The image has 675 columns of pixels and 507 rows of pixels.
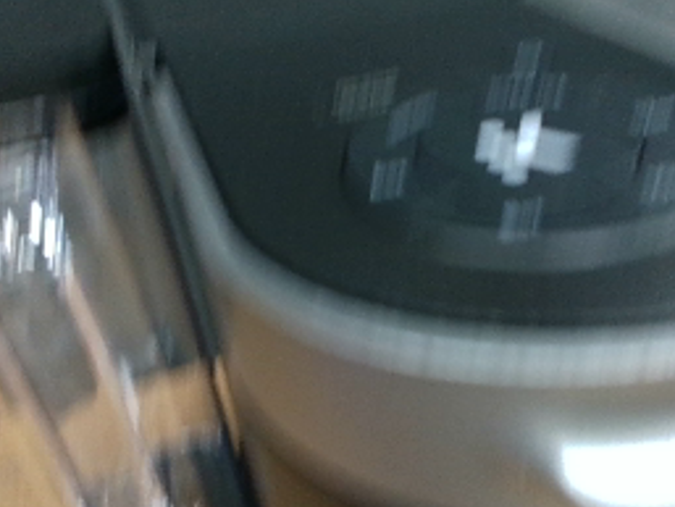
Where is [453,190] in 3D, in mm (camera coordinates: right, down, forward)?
(19, -10, 130)

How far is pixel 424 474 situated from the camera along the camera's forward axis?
0.367 ft

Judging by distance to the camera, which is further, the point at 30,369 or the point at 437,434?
the point at 30,369

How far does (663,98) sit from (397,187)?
5.8 cm

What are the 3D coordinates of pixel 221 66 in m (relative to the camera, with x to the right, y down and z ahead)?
(-0.028, -0.046, 0.197)

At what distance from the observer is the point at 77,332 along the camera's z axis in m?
0.230

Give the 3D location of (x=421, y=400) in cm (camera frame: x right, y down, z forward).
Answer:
(1.1, 1.9, 10.4)

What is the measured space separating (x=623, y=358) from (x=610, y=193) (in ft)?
0.121

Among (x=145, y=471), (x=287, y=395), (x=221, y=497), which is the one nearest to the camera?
(x=287, y=395)

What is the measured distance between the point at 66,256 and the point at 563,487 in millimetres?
166

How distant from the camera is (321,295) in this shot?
0.112 metres

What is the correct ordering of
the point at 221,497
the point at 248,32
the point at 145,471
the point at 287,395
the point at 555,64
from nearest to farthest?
the point at 287,395 → the point at 555,64 → the point at 248,32 → the point at 145,471 → the point at 221,497

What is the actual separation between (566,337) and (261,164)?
0.071 m

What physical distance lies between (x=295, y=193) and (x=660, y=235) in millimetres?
59

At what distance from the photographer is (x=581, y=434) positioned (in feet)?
0.319

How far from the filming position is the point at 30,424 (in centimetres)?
23.9

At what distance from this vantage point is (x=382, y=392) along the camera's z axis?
107mm

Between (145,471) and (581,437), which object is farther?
(145,471)

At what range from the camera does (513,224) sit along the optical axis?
0.392ft

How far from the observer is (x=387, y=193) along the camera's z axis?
0.132m

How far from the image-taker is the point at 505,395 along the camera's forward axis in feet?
0.324

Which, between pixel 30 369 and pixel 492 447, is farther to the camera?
pixel 30 369
